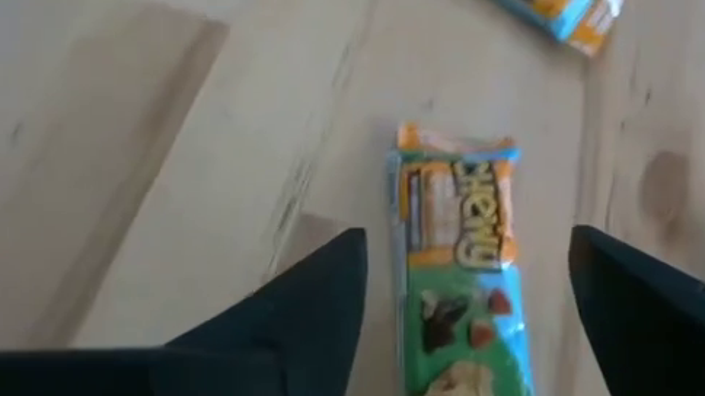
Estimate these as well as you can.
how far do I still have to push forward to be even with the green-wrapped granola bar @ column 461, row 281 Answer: around 0.8 centimetres
